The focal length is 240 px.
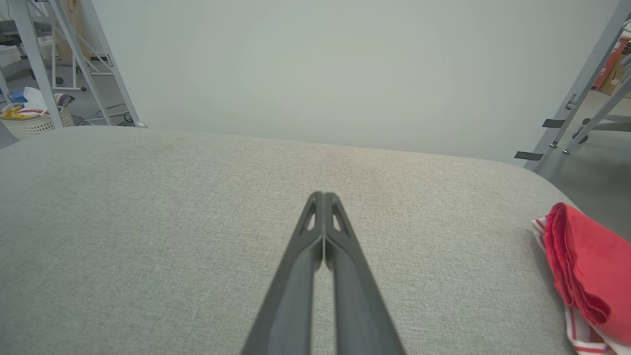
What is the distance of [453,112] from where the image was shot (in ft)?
1.93

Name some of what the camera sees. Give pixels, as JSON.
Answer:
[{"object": "garment", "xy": [586, 266]}]

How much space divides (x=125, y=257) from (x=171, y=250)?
0.05 metres

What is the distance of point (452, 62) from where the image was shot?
525 mm

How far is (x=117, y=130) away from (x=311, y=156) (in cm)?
43.9

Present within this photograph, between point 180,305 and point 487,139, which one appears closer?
point 180,305

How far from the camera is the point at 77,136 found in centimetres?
47.5

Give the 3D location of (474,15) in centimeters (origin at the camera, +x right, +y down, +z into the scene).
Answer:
(31.9, -32.0, 46.6)

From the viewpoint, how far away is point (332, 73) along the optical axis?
0.59 metres

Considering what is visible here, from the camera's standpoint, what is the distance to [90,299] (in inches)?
8.43

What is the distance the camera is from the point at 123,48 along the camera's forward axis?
65.5 centimetres

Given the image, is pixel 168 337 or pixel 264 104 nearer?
pixel 168 337

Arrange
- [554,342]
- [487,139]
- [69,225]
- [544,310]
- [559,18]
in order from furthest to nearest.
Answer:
1. [487,139]
2. [559,18]
3. [69,225]
4. [544,310]
5. [554,342]

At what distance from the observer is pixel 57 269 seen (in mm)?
235

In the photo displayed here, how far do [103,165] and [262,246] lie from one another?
0.32m

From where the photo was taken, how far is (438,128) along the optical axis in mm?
621

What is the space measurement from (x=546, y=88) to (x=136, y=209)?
2.651 ft

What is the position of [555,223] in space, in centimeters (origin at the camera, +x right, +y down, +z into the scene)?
(26.6, 5.2, 25.7)
